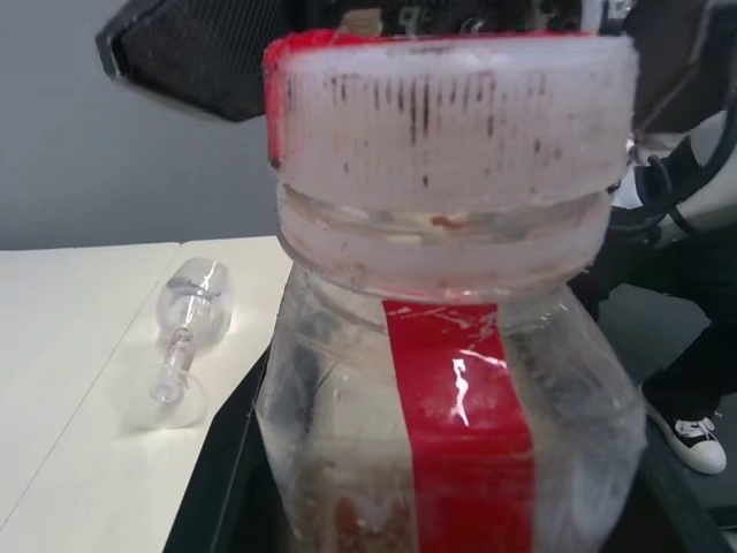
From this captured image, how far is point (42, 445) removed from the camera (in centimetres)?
34.4

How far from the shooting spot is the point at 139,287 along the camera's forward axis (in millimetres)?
521

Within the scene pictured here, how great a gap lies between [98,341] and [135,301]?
65mm

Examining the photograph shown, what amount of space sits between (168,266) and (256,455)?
546 millimetres

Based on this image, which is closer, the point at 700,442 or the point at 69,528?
the point at 69,528

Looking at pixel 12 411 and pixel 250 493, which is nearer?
pixel 250 493

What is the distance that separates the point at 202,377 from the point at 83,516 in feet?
0.427

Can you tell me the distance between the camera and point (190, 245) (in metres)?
0.598

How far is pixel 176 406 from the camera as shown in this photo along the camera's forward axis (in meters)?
0.370

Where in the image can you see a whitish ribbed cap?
[447, 116]

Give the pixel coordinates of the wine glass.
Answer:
(183,346)

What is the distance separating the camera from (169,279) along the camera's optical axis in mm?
531

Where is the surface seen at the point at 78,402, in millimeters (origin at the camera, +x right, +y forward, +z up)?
(-244, 379, -106)

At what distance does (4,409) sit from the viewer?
375mm

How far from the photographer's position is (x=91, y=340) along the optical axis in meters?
0.447

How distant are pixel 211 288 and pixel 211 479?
475 mm

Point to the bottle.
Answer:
[449,380]

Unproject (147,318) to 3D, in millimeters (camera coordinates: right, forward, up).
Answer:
(-229, 470, -43)

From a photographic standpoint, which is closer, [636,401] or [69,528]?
[636,401]

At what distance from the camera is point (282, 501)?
63 mm
